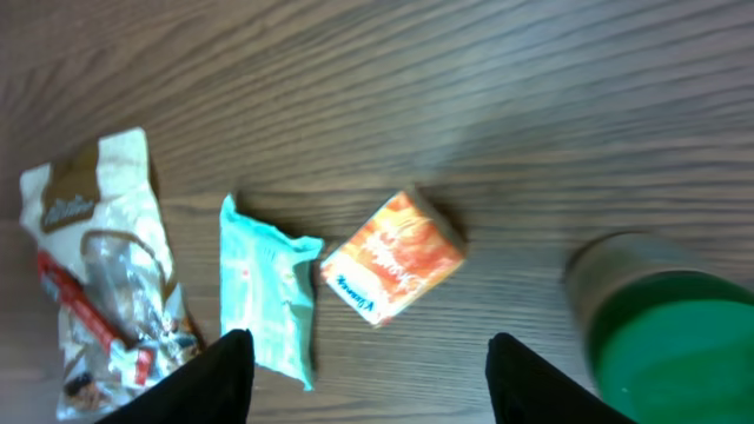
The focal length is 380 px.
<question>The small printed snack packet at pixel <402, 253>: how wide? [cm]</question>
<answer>5.1 centimeters.</answer>
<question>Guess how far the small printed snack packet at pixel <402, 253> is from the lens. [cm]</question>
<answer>21.5 centimeters.</answer>
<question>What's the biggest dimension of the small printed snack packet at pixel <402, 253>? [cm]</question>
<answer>7.7 centimeters.</answer>
